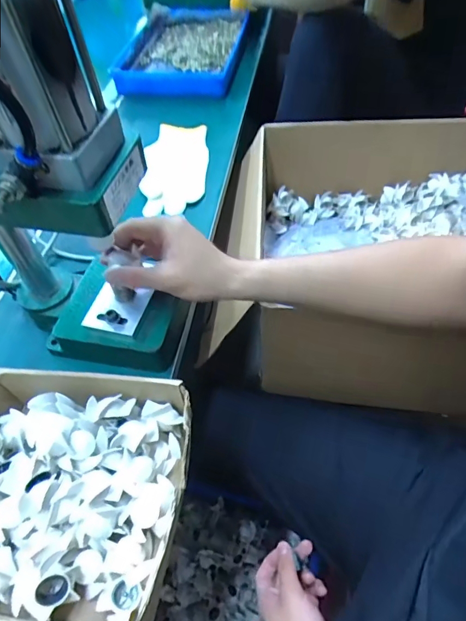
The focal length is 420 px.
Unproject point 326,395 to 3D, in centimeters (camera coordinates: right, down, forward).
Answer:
(13.6, 12.4, 59.5)

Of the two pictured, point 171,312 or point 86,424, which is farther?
point 171,312

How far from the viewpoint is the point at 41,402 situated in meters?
0.40

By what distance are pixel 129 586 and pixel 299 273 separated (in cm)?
31.6

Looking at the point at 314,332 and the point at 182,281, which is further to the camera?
the point at 314,332

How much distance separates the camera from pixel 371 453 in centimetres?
49.7

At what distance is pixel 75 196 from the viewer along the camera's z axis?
0.32 meters

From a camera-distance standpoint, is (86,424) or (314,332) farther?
(314,332)

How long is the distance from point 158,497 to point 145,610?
0.09m

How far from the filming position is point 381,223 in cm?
76.8

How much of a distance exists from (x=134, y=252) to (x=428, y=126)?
599 millimetres

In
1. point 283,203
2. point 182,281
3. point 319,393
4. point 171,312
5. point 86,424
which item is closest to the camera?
point 86,424

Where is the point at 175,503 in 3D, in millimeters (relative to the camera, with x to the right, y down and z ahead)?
(-46, 156, 333)

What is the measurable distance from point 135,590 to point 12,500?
0.420 ft

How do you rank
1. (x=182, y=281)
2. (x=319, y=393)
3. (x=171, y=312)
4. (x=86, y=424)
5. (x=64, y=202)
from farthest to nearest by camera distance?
(x=319, y=393) > (x=171, y=312) > (x=182, y=281) > (x=86, y=424) > (x=64, y=202)

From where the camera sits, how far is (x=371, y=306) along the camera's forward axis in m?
0.43

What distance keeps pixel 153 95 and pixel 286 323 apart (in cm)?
66.8

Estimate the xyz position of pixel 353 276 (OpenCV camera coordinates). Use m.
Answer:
(0.124, -0.034, 0.424)

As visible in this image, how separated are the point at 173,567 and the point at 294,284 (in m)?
0.72

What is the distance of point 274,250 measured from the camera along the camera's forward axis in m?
0.79

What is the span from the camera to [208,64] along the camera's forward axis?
3.036 ft

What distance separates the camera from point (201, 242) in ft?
1.41

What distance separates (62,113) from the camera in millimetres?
286
